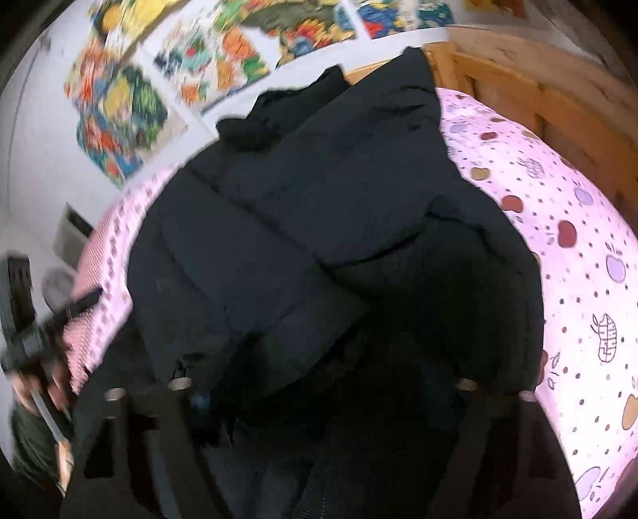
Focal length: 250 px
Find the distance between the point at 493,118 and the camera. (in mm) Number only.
170
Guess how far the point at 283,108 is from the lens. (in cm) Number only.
30.4
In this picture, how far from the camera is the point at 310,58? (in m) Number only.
0.466
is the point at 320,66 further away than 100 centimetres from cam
No.
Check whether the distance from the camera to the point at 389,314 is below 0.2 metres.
Yes.
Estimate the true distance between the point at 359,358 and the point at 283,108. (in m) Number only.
0.342
